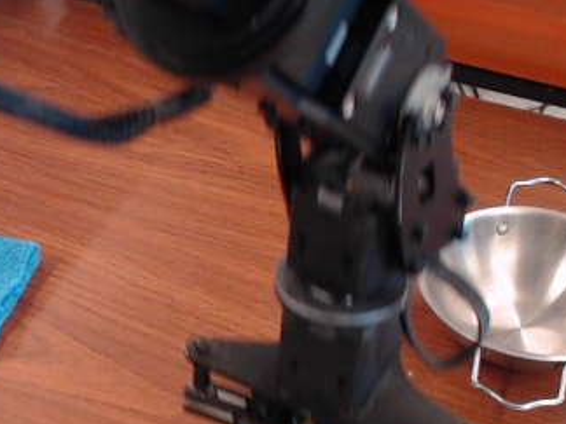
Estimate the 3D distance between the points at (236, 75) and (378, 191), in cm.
9.9
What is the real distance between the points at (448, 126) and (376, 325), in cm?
6.2
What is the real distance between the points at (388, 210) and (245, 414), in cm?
9.9
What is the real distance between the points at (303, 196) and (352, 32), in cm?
6.4
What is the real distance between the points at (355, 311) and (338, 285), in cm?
0.9
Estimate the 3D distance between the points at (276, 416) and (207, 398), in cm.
2.6
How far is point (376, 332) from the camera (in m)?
0.321
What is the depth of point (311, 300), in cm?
31.1
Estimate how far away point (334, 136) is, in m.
0.249
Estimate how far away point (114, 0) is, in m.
0.227
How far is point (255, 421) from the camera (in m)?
0.356
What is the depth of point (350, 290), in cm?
30.4
